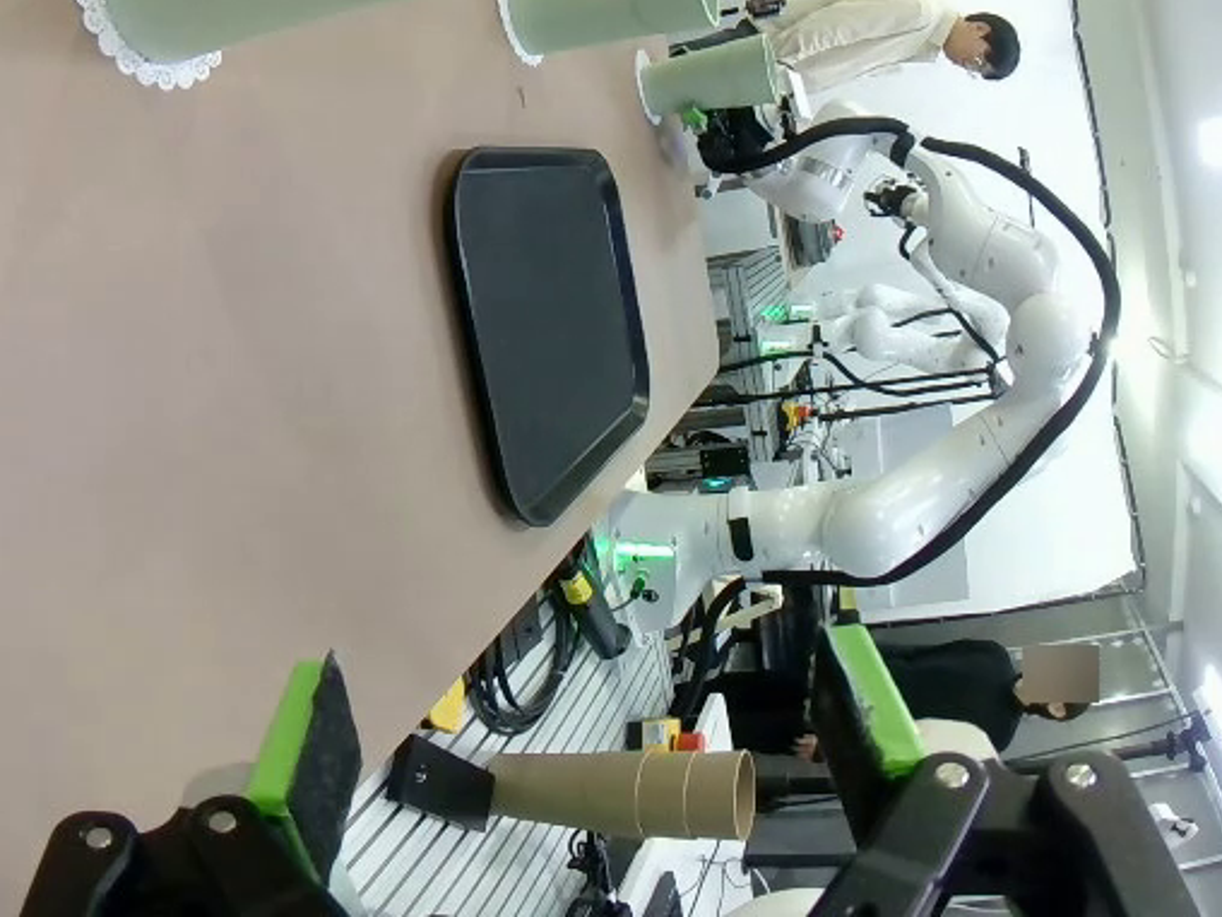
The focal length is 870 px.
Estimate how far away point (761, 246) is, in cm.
255.9
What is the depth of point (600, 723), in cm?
105.5
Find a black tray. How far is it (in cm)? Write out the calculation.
Position in the image: (535, 217)
Edge pixels: (521, 150), (581, 492)
Size in the image = √((581 − 521)² + (492 − 150)²) = 347 px
Physical size ≈ 28.2 cm
Depth = focal length × physical size / size in the image = 870 × 28.2 / 347 = 70.7 cm
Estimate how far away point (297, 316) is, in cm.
39.8
